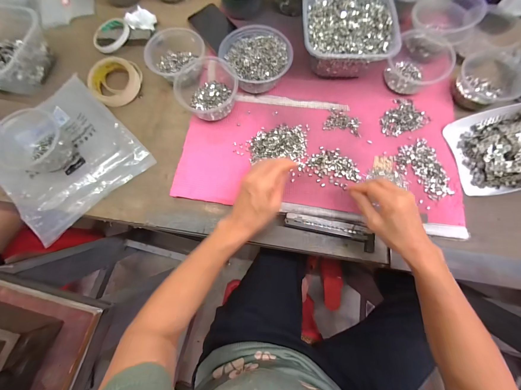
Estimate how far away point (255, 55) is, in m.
0.422
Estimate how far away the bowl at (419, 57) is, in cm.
44.6
